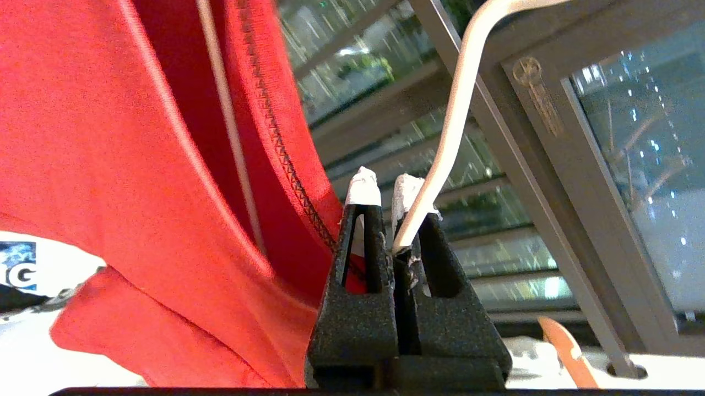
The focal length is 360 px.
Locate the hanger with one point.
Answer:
[457,121]

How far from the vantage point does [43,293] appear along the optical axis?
0.58 meters

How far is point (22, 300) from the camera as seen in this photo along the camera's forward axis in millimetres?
567

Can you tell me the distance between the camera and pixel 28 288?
56.9 centimetres
